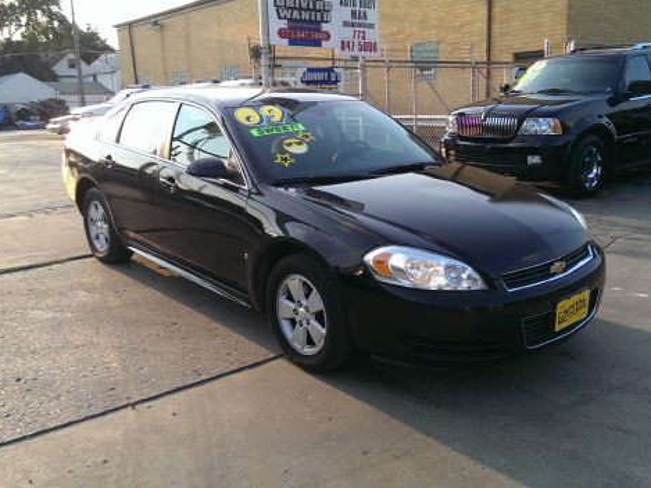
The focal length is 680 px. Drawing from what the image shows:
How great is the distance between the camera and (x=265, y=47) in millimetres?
10006

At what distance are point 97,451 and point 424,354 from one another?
1.58 metres

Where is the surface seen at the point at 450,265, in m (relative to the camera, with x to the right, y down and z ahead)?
(0.61, 0.10, 3.27)

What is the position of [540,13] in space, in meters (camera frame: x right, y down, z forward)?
(5.11, -5.49, 15.88)

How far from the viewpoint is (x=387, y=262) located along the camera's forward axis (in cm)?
332

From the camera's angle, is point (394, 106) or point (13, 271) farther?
point (394, 106)

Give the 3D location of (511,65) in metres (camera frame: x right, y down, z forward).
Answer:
(4.19, -4.02, 15.10)

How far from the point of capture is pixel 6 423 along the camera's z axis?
3433 mm

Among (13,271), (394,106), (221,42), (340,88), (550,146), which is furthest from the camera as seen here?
(221,42)

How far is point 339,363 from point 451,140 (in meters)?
5.55

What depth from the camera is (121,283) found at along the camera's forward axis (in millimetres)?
5639

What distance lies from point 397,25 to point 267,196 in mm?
17666

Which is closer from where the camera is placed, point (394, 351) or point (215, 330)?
point (394, 351)

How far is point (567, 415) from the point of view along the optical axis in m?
3.30

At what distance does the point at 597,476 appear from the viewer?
9.15 ft

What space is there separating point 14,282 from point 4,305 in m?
0.64

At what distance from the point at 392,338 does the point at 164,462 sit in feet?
3.89

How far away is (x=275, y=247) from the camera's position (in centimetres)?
388

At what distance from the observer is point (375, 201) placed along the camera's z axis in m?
3.79

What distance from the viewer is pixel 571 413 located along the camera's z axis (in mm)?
3314

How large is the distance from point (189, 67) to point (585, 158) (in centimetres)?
2536

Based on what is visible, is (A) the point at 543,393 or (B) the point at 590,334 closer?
(A) the point at 543,393

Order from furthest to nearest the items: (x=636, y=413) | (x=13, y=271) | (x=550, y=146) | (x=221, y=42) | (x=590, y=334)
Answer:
(x=221, y=42), (x=550, y=146), (x=13, y=271), (x=590, y=334), (x=636, y=413)
